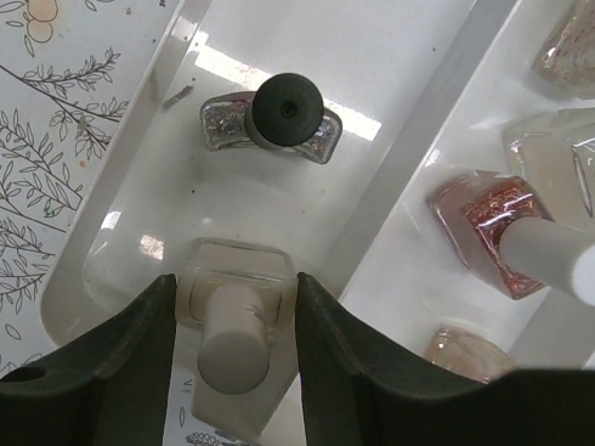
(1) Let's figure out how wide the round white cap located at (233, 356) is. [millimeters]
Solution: roughly 13 millimeters
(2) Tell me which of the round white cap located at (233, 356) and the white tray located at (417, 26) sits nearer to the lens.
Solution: Closer: the round white cap
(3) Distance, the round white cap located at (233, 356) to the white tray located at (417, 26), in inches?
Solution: Approximately 4.9 inches.
